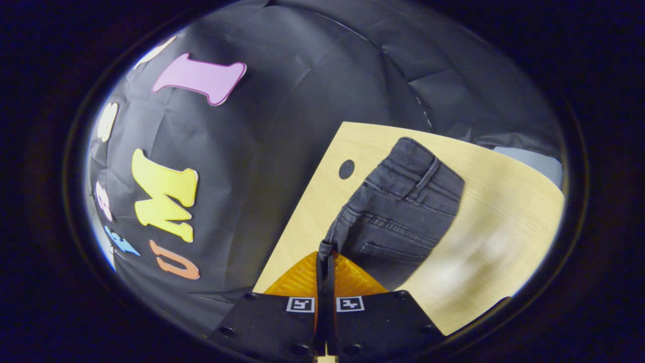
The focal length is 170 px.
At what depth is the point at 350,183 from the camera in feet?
1.235

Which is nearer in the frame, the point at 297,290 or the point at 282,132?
the point at 297,290

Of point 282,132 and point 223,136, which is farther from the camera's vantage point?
point 282,132

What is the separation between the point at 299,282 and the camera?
8.5 cm

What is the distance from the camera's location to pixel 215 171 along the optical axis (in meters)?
0.397

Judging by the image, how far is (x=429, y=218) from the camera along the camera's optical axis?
163 millimetres

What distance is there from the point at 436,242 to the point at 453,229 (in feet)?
0.106

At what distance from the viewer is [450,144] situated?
0.197 meters

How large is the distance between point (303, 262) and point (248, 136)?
0.408m

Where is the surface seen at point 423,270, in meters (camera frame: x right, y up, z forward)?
(0.147, -0.142, 0.171)

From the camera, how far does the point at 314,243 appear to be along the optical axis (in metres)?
0.411

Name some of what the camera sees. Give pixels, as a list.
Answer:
- light wooden table (504, 202)
- black jeans (403, 202)

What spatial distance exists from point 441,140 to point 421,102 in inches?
20.90

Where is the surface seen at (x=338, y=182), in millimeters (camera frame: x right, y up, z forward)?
(40, 9, 417)

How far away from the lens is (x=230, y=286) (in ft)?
2.069

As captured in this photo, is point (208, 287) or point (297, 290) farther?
point (208, 287)

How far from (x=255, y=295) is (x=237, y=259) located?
2.322 feet

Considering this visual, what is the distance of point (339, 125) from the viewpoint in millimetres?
513
